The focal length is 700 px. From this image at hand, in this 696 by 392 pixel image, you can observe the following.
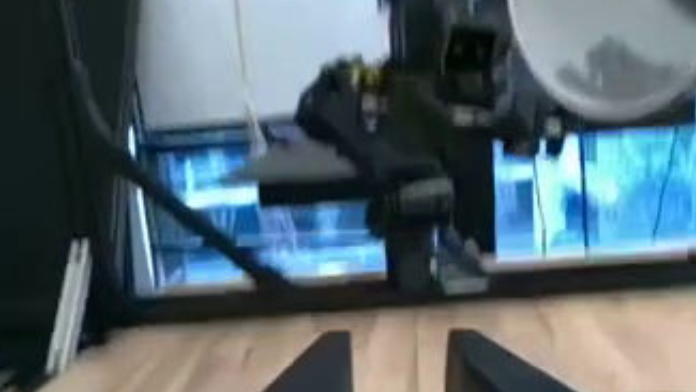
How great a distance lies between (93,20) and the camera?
2938 mm

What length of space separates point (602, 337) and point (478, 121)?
24.4 centimetres

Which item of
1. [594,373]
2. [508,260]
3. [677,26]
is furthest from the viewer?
[508,260]

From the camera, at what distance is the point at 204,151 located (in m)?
3.402

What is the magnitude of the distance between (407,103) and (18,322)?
1.900 ft

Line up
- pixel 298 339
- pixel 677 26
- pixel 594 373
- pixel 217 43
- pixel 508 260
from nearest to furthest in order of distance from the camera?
pixel 677 26
pixel 594 373
pixel 298 339
pixel 508 260
pixel 217 43

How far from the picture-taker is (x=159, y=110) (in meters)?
3.397

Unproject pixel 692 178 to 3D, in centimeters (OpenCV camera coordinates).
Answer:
(153.7, -7.3, 311.5)

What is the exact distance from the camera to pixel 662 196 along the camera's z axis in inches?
123.37

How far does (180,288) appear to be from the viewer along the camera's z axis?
0.881 m

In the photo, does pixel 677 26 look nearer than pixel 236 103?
Yes

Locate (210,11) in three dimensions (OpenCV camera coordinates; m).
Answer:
(-0.636, -0.849, 3.276)

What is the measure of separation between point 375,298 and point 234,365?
18.9 centimetres

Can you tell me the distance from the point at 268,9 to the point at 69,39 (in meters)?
2.568

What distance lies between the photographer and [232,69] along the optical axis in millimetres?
3304

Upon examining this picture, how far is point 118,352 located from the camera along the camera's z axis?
0.731 m

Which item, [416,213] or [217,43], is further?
[217,43]

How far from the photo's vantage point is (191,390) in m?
0.613

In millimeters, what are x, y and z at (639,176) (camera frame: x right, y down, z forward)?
(1313, -83, 3155)

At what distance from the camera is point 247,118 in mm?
3338

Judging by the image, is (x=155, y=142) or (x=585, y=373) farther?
(x=155, y=142)

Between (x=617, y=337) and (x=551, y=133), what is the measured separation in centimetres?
21.0

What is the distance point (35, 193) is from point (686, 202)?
2.764 m
